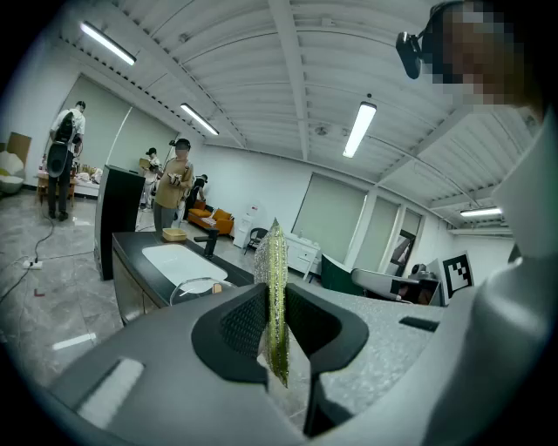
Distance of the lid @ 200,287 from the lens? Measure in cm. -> 47.6cm
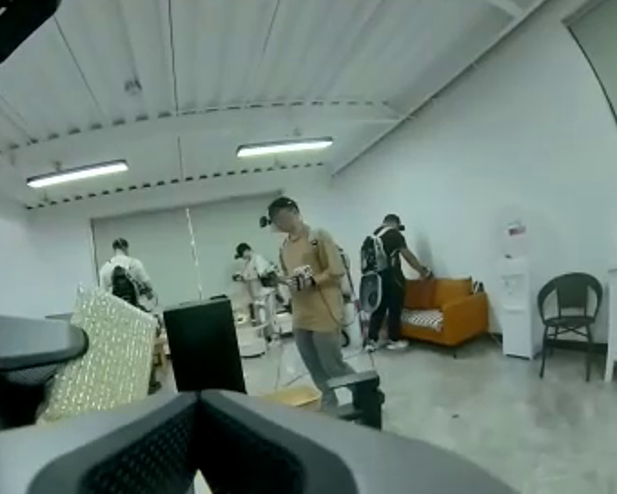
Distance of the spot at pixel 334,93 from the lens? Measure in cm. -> 314.5cm
